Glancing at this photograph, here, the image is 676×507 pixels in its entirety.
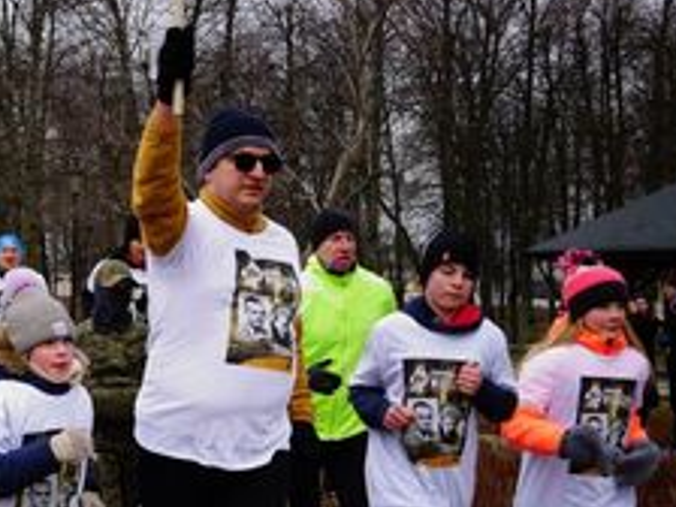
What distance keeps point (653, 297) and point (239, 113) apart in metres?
27.1

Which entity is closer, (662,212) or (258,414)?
(258,414)

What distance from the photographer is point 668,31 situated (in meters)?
49.2

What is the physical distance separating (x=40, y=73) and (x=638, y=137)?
21289 millimetres

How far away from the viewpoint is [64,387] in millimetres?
4873

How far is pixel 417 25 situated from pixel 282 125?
5049mm

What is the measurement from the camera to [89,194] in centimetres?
4130

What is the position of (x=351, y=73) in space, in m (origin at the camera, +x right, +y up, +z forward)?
(0.11, 1.93, 14.65)

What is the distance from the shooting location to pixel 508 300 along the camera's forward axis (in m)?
50.4

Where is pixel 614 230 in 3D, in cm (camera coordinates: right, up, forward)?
(643, 47, 3274)

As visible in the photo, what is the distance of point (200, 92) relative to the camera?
36.7 m

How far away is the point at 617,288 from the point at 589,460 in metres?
0.81

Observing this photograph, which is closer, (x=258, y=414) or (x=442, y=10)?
(x=258, y=414)

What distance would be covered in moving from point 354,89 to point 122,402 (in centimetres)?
654

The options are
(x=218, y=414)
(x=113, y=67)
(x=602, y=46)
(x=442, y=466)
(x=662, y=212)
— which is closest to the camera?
(x=218, y=414)

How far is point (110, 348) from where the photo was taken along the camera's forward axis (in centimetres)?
890

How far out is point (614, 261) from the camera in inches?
1265

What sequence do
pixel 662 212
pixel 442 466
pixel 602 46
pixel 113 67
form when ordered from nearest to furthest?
pixel 442 466, pixel 662 212, pixel 113 67, pixel 602 46

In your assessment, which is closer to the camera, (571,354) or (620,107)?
(571,354)

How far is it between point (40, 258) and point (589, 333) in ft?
119

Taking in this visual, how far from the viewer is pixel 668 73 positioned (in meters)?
48.7

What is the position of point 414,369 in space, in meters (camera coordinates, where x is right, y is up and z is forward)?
(0.32, -0.50, 5.68)

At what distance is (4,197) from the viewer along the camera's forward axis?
4298 centimetres
